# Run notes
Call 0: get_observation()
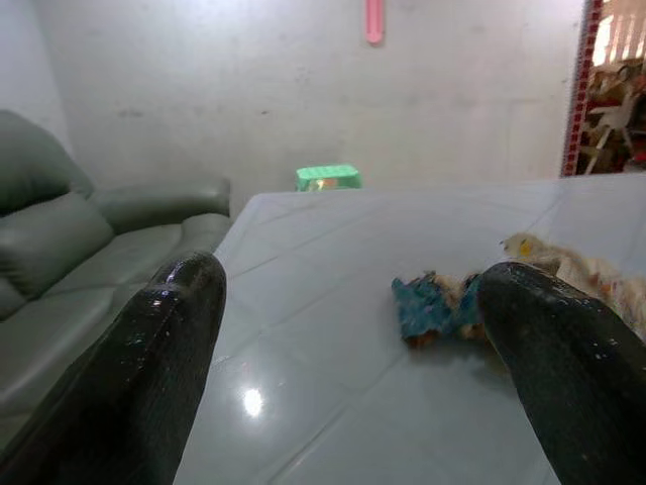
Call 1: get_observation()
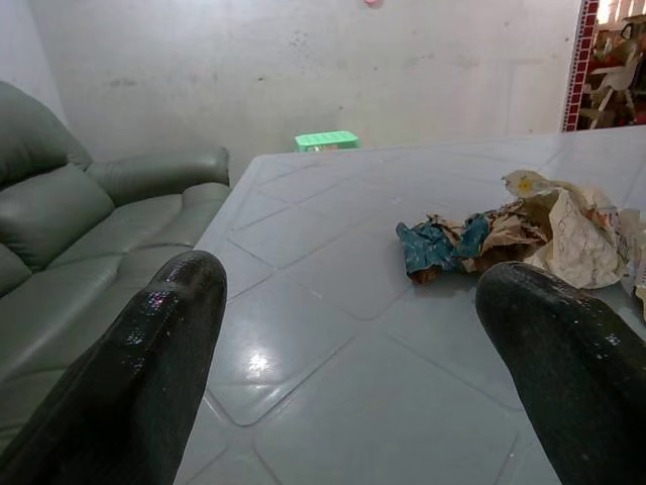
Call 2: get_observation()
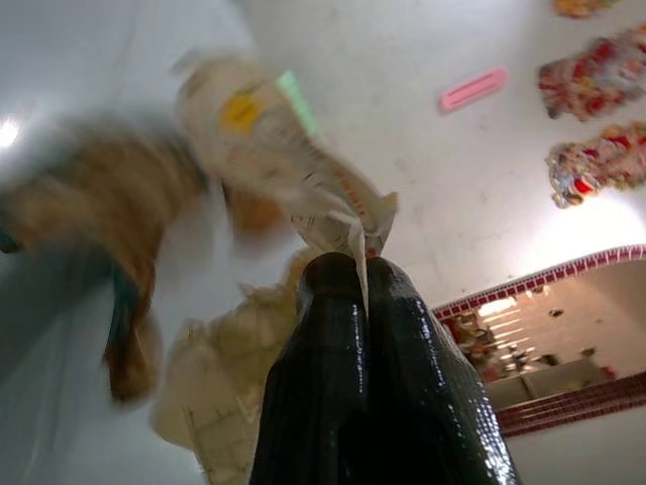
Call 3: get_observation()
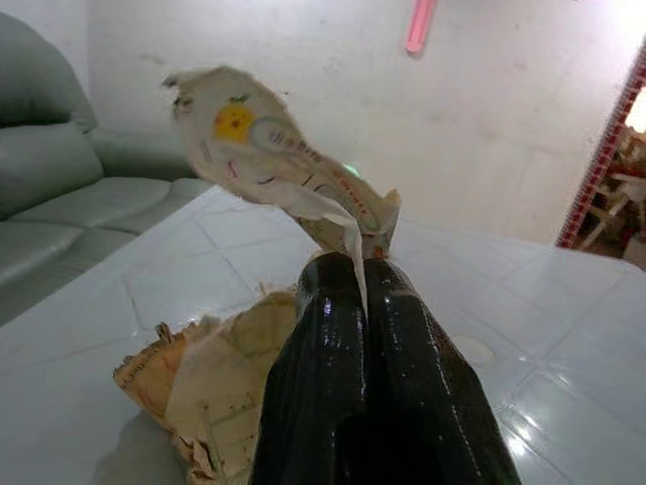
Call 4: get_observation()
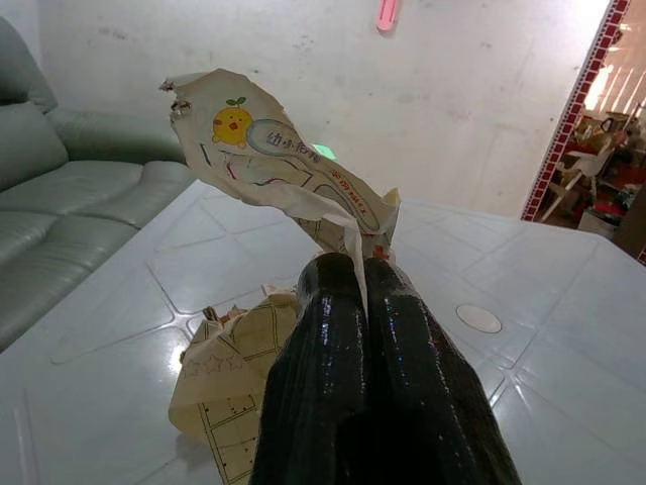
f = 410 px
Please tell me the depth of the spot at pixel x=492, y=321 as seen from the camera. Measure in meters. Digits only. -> 0.44
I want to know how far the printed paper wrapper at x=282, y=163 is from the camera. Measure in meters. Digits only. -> 0.11
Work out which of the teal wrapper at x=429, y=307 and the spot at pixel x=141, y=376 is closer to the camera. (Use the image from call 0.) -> spot at pixel x=141, y=376
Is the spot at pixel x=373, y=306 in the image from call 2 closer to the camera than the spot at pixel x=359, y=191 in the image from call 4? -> yep
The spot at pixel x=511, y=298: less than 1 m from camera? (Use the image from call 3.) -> yep
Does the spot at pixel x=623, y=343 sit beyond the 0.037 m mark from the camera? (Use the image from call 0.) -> yep
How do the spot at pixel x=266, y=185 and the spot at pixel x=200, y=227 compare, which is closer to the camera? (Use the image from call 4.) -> spot at pixel x=266, y=185
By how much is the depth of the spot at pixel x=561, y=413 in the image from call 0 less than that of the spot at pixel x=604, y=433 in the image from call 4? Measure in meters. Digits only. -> 0.24
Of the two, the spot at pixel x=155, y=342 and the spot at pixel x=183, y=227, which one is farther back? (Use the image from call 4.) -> spot at pixel x=183, y=227
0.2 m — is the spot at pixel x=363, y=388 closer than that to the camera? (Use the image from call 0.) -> nope
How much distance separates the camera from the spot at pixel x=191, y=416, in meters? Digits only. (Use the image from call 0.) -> 0.08
